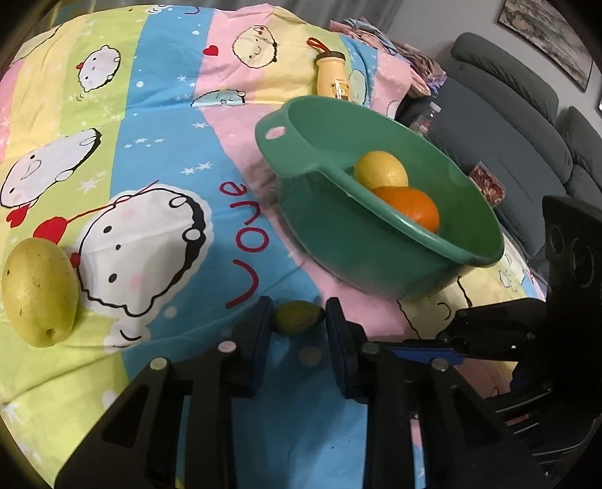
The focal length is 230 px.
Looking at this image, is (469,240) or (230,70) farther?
(230,70)

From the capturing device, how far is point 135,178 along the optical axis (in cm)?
15.6

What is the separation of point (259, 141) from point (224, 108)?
257 millimetres

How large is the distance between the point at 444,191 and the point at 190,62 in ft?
1.362

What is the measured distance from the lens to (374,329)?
0.137m

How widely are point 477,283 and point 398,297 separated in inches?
5.88

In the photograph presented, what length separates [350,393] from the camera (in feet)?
0.217

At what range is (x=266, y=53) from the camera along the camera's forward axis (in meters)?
0.310

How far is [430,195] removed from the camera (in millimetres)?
235

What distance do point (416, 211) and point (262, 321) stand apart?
123 millimetres

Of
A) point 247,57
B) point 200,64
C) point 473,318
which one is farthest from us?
point 247,57

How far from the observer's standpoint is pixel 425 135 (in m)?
0.596

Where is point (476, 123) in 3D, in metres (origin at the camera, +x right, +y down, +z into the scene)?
(0.590, -0.415, 0.528)

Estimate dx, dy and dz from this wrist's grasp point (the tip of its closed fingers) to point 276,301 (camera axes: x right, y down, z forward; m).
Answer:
(-0.015, -0.003, 0.001)

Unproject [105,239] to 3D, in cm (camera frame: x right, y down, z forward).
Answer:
(-13.4, -0.4, 11.5)

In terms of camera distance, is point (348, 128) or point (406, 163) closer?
point (348, 128)

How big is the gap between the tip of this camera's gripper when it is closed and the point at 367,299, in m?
0.049

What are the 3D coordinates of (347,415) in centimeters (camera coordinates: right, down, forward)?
(2.4, 9.1, 9.8)

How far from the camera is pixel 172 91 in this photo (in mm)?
269

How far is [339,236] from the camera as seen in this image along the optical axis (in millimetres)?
120

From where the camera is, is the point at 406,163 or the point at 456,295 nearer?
the point at 456,295

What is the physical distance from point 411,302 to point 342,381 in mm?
113

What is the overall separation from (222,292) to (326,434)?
0.097m

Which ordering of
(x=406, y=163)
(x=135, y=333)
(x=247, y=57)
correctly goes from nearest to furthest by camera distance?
(x=135, y=333), (x=406, y=163), (x=247, y=57)

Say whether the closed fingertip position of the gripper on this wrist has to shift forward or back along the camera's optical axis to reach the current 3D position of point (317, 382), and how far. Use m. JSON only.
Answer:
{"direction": "back", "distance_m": 0.023}

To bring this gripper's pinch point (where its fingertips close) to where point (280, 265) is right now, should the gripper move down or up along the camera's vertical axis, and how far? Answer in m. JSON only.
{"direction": "up", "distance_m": 0.023}

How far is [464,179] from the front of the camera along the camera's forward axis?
0.646 feet
